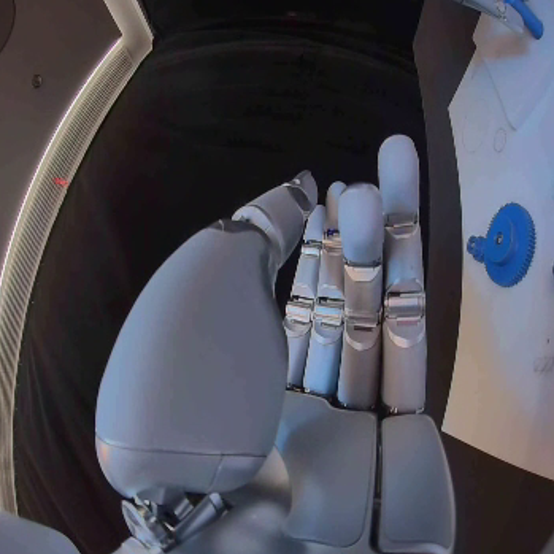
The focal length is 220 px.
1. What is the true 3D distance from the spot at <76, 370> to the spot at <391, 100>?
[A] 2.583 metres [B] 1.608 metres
[B] 1.608 metres
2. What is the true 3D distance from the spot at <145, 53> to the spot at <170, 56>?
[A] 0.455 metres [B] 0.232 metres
[A] 0.455 metres
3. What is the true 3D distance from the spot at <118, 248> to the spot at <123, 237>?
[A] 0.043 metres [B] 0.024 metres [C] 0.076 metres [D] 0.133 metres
[A] 0.043 metres
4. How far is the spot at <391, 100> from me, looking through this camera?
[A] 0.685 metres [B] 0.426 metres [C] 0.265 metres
[A] 0.685 metres
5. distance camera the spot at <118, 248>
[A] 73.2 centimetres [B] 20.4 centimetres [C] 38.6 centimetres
[A] 73.2 centimetres
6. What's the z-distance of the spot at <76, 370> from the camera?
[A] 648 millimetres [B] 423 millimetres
[A] 648 millimetres
